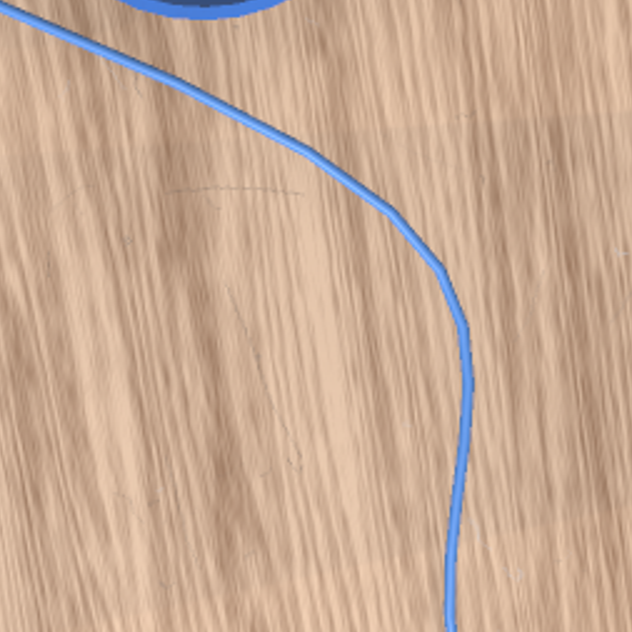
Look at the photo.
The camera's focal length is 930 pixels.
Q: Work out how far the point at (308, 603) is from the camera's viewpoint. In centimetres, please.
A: Close to 26.0cm.
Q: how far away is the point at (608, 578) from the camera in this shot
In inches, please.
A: Estimated at 10.4in.
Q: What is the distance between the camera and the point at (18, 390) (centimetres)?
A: About 24.7cm.
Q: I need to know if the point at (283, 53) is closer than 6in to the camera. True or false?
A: False.
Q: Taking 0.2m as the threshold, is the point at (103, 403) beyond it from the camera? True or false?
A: True.
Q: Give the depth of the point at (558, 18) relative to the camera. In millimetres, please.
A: Roughly 247mm.
